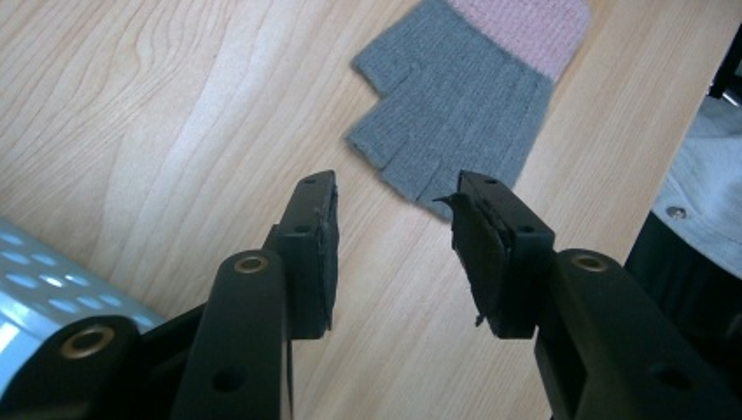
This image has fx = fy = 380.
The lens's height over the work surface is 8 inches.
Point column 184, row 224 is 0 inches above the work surface.
